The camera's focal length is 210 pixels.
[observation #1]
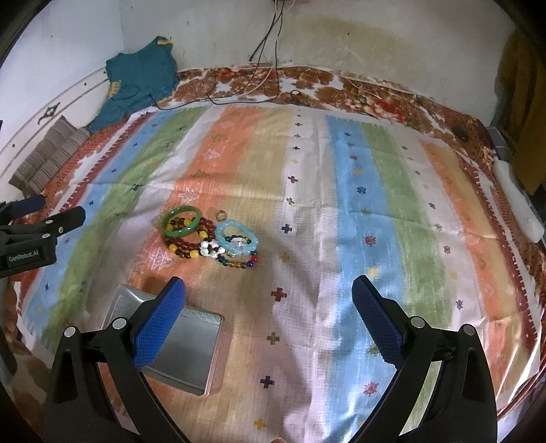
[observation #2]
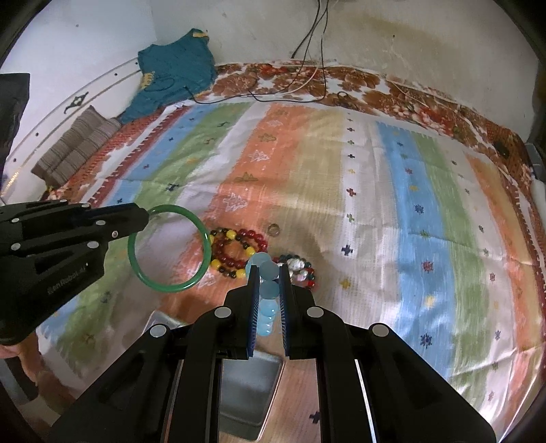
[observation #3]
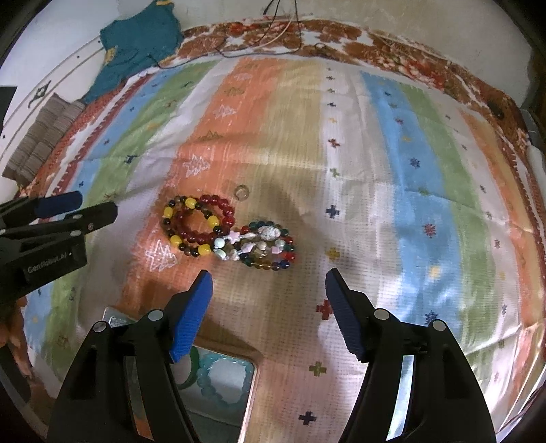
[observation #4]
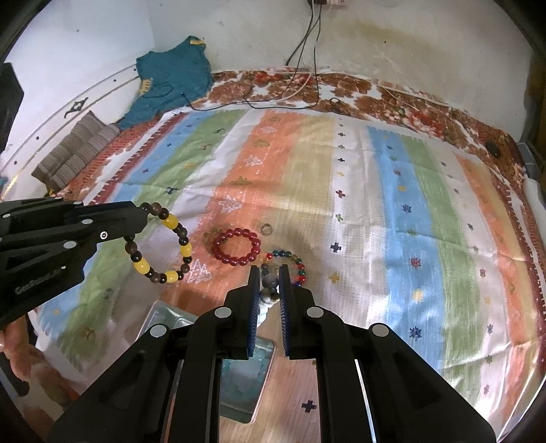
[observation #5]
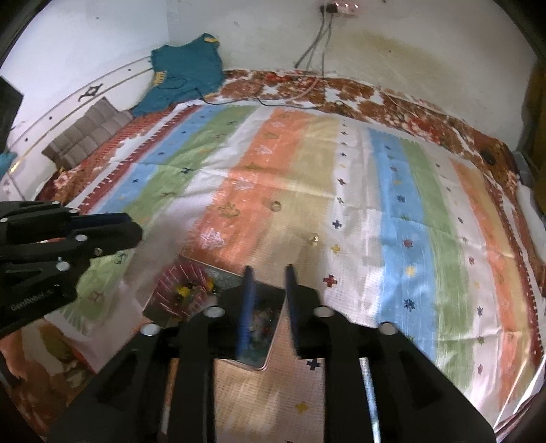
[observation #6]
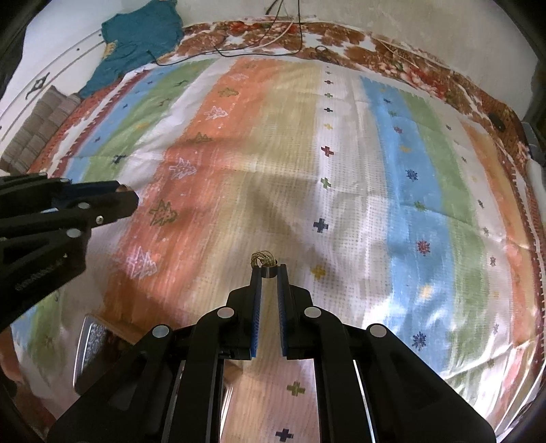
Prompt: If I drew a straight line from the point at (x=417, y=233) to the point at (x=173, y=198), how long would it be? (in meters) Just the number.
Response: 0.308

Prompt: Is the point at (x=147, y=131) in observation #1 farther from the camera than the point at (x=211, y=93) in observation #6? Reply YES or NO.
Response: YES

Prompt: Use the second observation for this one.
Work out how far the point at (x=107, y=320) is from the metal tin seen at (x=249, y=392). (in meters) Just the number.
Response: 0.219

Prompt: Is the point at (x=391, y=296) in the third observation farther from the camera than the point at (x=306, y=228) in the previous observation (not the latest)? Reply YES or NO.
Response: NO

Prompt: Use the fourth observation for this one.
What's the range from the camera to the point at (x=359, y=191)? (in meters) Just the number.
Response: 0.372

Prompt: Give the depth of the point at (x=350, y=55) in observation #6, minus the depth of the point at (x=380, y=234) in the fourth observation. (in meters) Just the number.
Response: 0.146

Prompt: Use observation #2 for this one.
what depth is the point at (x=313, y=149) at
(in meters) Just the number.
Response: 0.420

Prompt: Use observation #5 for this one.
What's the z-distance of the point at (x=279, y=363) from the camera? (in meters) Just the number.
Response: 0.206

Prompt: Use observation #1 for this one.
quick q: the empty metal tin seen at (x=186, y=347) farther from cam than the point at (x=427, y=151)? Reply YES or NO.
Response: NO

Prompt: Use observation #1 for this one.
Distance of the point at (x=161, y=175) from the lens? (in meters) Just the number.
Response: 0.400

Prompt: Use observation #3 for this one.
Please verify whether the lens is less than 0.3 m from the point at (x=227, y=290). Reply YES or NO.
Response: YES

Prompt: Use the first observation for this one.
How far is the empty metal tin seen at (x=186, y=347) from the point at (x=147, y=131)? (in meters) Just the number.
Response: 0.616

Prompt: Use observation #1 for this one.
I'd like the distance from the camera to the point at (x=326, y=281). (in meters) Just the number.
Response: 0.274

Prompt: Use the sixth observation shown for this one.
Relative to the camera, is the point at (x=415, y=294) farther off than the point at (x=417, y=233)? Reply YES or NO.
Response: NO

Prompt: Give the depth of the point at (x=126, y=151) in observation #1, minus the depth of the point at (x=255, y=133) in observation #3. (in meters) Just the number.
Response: 0.177

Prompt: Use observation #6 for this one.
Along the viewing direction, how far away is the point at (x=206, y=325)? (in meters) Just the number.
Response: 0.068

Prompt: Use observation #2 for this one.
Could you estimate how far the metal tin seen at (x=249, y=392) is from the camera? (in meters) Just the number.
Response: 0.174

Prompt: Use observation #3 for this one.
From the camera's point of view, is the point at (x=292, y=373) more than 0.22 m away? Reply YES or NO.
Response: NO

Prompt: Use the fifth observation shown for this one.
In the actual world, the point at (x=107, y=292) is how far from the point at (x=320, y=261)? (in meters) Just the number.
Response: 0.335

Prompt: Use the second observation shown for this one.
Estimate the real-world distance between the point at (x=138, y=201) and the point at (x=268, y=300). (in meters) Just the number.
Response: 0.369

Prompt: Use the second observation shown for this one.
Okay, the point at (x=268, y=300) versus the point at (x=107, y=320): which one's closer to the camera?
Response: point at (x=268, y=300)

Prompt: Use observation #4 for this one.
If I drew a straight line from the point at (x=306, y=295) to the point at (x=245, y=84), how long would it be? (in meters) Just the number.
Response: 0.906

